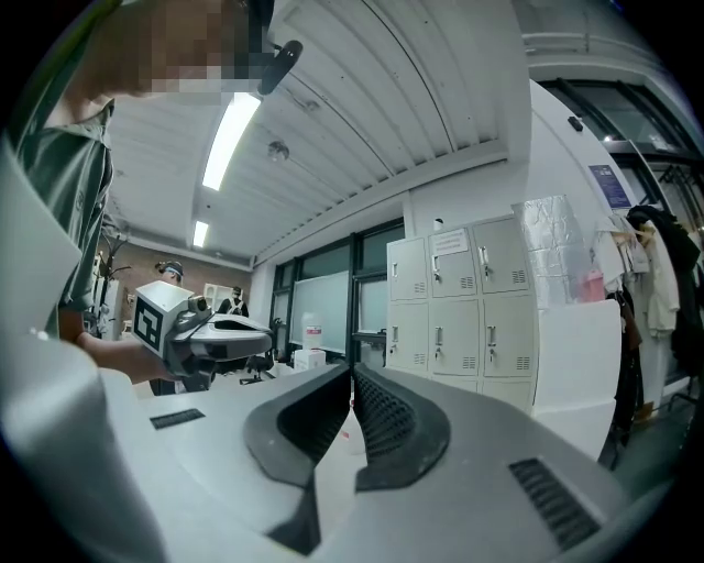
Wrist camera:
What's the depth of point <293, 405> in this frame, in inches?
Around 2.4 inches.
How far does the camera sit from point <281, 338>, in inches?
Around 131.6 inches.
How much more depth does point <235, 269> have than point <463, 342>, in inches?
Around 126.6 inches.
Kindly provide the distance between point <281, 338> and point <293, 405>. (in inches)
Around 150.1 inches.
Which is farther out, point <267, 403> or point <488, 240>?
Point <488, 240>.
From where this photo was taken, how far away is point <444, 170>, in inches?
Around 55.8 inches.
